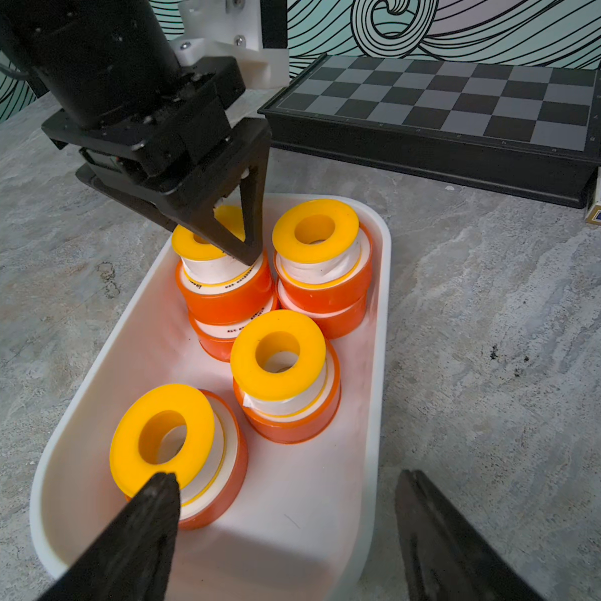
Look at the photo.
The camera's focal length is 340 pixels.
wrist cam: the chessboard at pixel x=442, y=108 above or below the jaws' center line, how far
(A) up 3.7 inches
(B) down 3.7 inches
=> A
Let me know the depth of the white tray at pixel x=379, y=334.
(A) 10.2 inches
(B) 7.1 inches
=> B
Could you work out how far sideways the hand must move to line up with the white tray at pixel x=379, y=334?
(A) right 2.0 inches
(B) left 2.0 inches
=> A
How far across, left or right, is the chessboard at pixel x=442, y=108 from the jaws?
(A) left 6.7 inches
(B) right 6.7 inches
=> B
